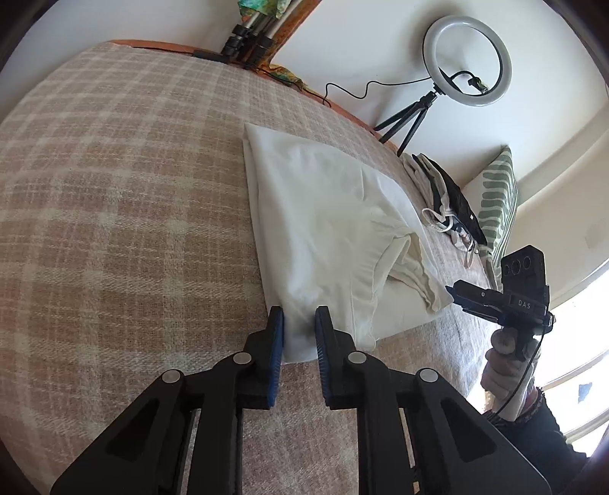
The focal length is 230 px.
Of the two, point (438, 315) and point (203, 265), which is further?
point (438, 315)

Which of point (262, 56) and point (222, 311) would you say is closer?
point (222, 311)

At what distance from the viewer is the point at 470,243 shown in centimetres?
48.3

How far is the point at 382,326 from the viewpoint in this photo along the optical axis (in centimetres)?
16.9

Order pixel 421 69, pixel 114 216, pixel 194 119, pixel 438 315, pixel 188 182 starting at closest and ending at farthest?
pixel 114 216, pixel 188 182, pixel 194 119, pixel 438 315, pixel 421 69

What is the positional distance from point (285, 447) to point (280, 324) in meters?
0.077

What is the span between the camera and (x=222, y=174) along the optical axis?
0.548 feet

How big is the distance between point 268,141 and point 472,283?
55.6 centimetres

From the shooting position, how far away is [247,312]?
0.129 meters

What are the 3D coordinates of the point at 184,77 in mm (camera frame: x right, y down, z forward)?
(-144, -218, 205)

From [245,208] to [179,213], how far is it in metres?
0.049

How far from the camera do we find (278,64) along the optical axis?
36.4 cm

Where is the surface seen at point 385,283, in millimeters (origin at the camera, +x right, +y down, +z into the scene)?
(73, 27, 189)

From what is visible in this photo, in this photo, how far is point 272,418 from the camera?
0.104 m

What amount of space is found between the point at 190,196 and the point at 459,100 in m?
0.616

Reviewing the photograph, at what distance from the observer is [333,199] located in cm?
18.9

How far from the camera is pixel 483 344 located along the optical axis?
0.350m
